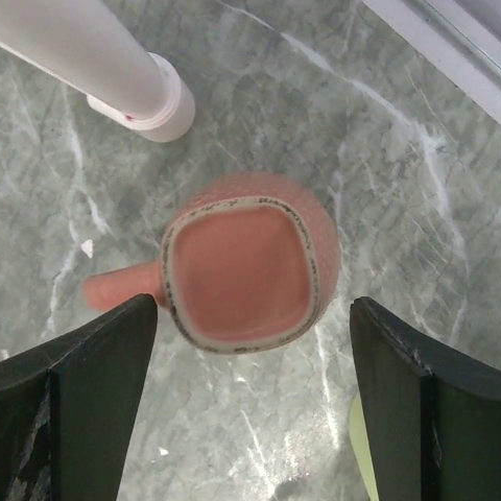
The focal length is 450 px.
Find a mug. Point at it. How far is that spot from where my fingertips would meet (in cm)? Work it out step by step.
Where the fingertips would meet: pixel (252, 305), depth ≈ 14.9 cm
Mug: pixel (241, 277), depth ≈ 14.3 cm
Forward = object depth - fingertip depth = 14.3 - 14.9 = -0.6 cm
Right of the fingertips ≈ -0.3 cm
Down from the fingertips ≈ -1.0 cm
Total distance = √(forward² + right² + down²) = √((-0.6)² + (-0.3)² + (-1.0)²) = 1.2 cm
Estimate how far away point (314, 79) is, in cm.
23.9
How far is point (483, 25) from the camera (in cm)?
24.6
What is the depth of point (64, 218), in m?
0.248
